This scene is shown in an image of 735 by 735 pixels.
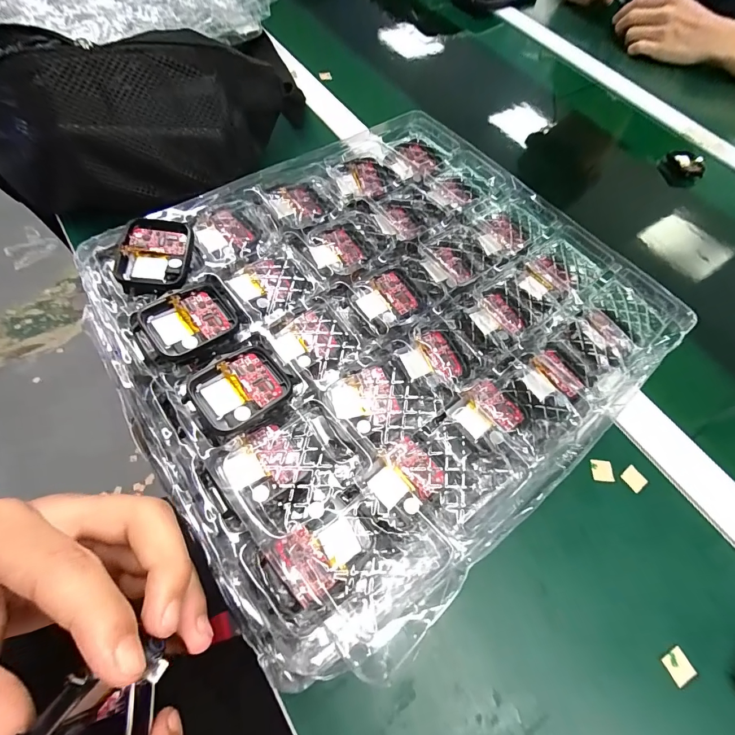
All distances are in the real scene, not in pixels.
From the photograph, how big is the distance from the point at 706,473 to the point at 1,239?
5.741 ft

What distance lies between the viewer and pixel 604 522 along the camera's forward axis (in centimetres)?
26.6

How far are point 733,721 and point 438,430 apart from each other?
0.251 metres

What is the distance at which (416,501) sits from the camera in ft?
0.573

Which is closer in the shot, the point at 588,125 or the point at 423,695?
the point at 423,695

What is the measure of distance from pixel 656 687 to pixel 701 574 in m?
0.081

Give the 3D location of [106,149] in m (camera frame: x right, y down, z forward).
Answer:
(-0.212, -0.177, 0.302)

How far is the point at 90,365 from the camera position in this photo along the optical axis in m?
0.992

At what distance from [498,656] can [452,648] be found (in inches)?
1.10

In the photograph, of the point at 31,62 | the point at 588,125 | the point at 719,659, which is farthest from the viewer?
the point at 588,125

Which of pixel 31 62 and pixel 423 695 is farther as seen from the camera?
pixel 31 62

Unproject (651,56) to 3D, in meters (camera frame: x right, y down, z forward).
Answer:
(0.468, -0.513, 0.613)

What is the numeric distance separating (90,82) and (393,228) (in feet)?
0.873

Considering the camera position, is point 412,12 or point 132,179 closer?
point 132,179

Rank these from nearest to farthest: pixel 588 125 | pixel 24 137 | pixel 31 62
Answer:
pixel 31 62, pixel 24 137, pixel 588 125

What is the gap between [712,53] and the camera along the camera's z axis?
0.596 meters

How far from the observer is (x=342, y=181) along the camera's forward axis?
27.6 cm

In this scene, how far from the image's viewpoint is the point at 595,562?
0.253 meters

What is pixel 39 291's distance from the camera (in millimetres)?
1100

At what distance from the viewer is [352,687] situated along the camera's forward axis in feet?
0.693

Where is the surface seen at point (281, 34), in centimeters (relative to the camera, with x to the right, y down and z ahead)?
(-11.4, -44.2, 49.4)

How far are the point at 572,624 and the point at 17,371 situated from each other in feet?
4.234

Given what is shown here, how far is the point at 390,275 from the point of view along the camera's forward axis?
23.9cm
